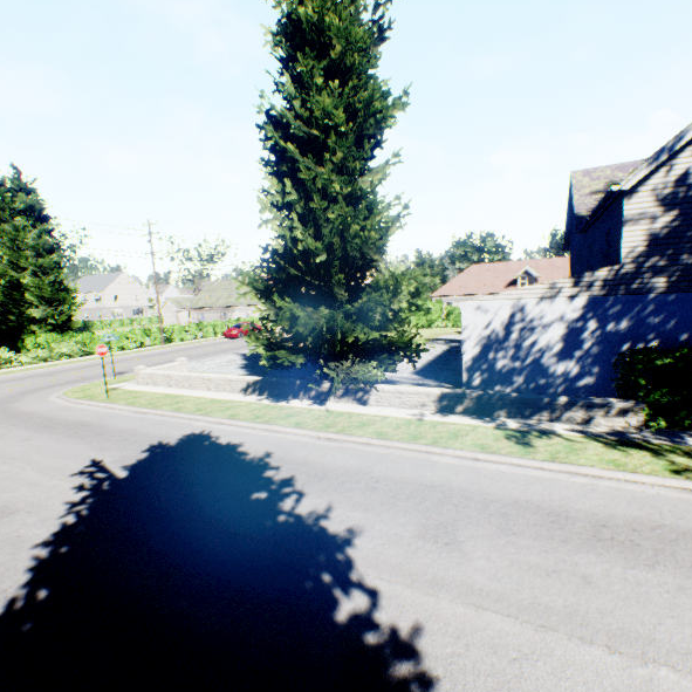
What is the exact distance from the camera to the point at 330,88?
12892 mm

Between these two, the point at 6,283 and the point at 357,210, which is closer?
the point at 357,210

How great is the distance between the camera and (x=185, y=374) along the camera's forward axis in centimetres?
1705

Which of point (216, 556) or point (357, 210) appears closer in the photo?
point (216, 556)

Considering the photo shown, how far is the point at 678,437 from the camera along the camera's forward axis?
921 cm

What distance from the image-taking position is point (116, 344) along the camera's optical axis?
108ft

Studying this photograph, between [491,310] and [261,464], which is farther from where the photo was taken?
[491,310]

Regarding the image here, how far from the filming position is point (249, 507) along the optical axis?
712 cm

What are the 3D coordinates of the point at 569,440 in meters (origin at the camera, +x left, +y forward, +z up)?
(-5.54, 9.29, -2.35)

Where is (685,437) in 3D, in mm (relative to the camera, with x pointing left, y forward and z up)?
(-8298, 9189, -2237)

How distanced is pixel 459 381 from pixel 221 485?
11505 millimetres

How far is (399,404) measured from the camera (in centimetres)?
1261

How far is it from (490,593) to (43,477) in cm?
995

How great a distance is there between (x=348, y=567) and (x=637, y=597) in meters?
3.68

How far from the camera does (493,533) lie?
6.03 m

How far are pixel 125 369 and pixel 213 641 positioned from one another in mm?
23482

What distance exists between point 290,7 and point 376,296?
30.4 feet

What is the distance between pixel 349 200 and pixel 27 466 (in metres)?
11.9

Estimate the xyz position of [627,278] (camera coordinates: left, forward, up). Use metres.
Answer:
(-9.17, 12.33, 2.21)

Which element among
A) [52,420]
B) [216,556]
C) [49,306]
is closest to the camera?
[216,556]

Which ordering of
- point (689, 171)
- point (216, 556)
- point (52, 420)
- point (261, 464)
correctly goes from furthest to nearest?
point (52, 420) > point (689, 171) > point (261, 464) > point (216, 556)

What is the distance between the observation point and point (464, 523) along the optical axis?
20.7ft

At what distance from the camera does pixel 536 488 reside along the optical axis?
7.34m
